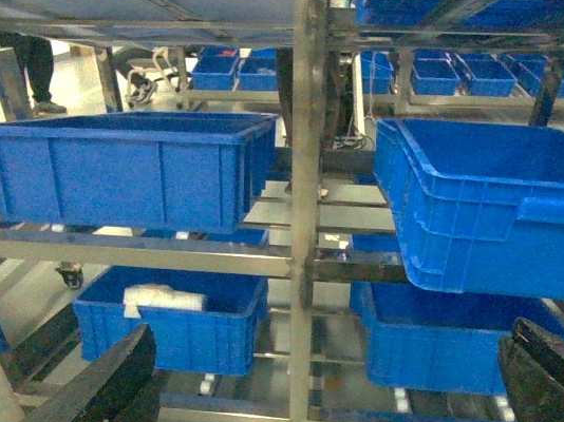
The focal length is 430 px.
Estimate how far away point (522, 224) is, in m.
0.523
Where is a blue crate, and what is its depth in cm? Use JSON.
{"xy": [209, 341], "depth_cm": 96.5}
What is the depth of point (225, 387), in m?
1.150
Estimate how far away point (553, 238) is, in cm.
52.7
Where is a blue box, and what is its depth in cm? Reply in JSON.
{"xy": [520, 217], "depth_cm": 50.3}
